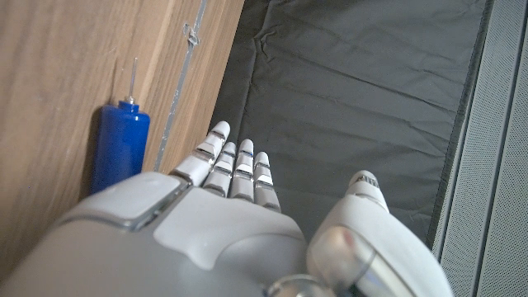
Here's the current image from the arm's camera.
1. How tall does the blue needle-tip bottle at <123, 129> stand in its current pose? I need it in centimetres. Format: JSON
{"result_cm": 3.2}
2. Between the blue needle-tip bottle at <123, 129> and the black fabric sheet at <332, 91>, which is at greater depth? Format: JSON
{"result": "black fabric sheet"}
